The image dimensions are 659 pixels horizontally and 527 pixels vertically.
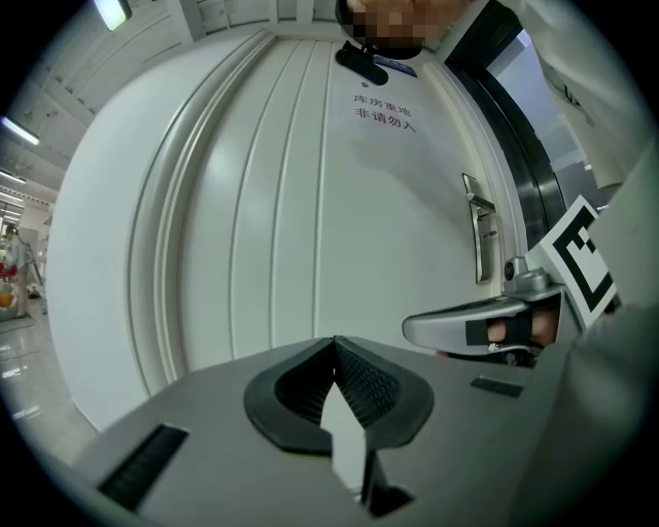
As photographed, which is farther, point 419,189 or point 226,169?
point 419,189

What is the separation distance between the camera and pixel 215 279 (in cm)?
24.4

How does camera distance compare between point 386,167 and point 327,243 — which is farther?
point 386,167

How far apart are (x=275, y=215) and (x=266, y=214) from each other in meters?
0.017

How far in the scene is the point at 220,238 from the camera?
250mm

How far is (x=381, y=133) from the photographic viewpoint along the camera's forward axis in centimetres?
31.9

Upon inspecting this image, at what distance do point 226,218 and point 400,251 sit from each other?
346 mm

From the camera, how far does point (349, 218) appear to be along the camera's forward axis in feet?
0.952

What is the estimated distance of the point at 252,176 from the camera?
0.265 meters

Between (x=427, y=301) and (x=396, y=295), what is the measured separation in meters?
0.081

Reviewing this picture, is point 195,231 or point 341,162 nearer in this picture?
point 195,231

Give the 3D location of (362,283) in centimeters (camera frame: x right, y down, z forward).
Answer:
(6.2, 3.6, 27.9)

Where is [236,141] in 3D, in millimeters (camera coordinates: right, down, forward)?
(-206, -273, 261)

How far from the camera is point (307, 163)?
11.28 inches

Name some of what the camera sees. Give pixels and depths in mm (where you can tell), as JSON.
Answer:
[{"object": "white panelled door", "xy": [309, 205], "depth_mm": 281}, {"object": "printed notice", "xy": [383, 112]}]

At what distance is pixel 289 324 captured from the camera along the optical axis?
254 mm

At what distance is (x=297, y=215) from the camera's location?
0.905 feet

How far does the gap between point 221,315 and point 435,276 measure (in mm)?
442
